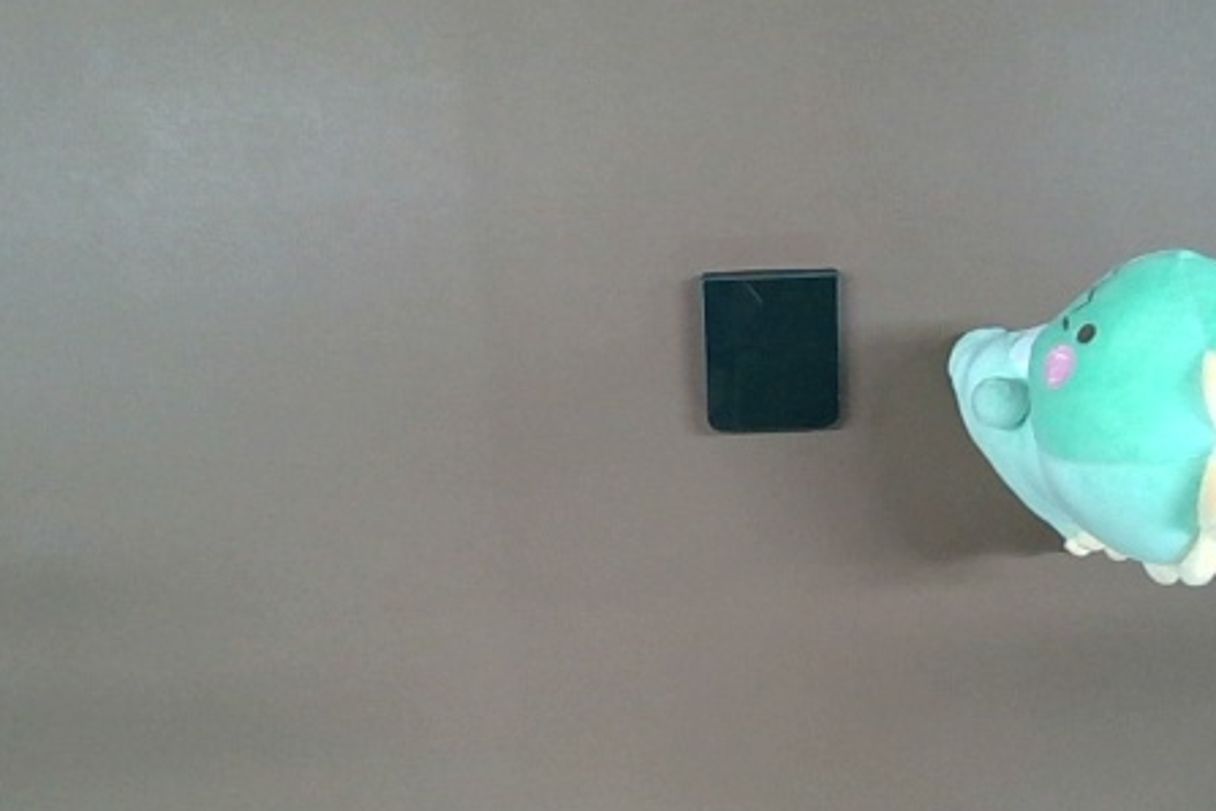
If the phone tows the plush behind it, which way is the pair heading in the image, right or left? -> left
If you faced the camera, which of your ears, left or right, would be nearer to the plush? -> left
